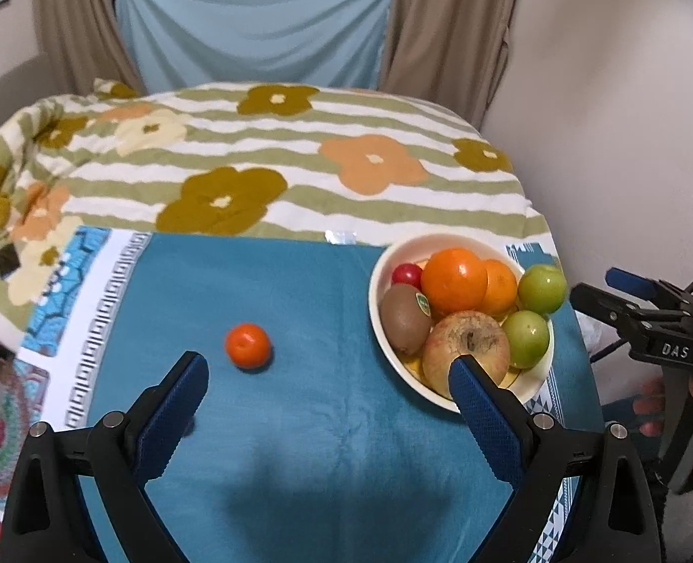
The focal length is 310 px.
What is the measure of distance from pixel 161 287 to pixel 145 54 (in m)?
1.50

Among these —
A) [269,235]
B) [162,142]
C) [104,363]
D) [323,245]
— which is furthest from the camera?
[162,142]

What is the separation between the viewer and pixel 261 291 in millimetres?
289

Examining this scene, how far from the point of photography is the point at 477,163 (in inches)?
32.73

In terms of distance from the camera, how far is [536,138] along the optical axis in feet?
2.90

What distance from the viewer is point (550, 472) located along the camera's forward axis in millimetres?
48

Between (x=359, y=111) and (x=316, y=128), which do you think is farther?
(x=359, y=111)

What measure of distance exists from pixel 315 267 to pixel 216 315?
0.366 ft

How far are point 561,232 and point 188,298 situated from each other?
1.04 meters

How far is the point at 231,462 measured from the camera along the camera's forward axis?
0.19 metres

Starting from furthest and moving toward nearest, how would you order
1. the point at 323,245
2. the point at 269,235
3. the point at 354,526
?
the point at 269,235 → the point at 323,245 → the point at 354,526

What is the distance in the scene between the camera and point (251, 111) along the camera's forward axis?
34.09 inches

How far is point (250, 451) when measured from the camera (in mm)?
201

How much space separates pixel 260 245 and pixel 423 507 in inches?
11.85

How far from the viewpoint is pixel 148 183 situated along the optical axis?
2.064 ft

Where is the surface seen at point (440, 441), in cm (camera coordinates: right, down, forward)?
(8.0, 13.4, 22.4)

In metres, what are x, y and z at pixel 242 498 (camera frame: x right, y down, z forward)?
(-0.074, 0.163, 0.177)

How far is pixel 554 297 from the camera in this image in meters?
0.25

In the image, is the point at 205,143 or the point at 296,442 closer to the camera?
the point at 296,442

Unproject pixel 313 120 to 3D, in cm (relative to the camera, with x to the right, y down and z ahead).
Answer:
(-9.9, -49.6, 85.4)

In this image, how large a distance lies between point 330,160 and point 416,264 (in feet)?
1.71

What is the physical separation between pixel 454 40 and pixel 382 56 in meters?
0.35

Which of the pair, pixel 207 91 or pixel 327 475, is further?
pixel 207 91
